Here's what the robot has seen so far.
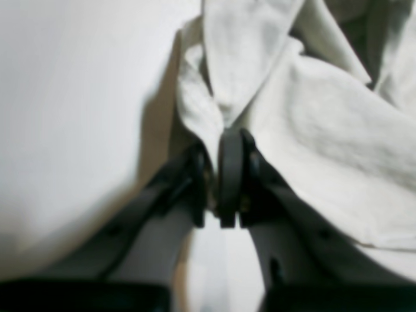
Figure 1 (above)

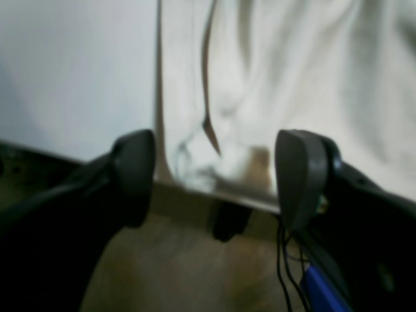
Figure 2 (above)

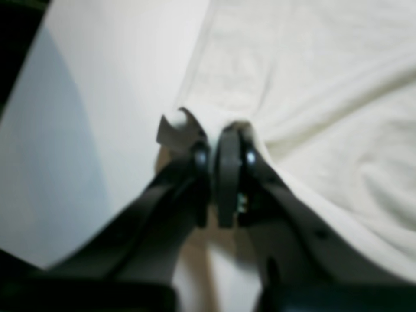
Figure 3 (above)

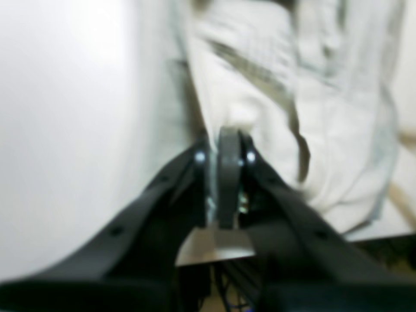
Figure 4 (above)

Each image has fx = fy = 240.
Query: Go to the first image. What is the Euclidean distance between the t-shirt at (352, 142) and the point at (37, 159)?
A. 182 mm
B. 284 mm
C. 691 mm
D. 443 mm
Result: A
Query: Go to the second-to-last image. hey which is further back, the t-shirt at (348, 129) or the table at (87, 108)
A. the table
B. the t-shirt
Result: A
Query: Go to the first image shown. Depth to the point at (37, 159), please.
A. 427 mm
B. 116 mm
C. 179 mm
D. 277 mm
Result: B
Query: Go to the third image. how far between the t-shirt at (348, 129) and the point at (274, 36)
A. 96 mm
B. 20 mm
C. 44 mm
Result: A
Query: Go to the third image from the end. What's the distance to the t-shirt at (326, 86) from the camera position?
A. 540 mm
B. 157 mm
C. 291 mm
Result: B
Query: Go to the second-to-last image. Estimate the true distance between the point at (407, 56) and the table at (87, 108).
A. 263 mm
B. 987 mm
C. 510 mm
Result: A
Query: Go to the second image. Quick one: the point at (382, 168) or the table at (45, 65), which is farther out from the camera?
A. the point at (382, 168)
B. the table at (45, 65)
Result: A
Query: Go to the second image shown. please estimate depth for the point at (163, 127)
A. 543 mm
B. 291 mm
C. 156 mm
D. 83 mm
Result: C
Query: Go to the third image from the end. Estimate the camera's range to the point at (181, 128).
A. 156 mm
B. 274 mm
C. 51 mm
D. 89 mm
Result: A
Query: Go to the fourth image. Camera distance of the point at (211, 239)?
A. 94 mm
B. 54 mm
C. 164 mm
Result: C
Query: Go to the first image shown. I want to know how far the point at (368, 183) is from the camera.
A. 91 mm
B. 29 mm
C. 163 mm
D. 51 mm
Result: C
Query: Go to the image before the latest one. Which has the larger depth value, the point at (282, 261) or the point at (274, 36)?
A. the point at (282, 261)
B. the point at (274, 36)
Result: B
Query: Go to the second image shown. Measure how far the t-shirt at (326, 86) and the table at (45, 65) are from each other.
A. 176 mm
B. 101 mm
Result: A
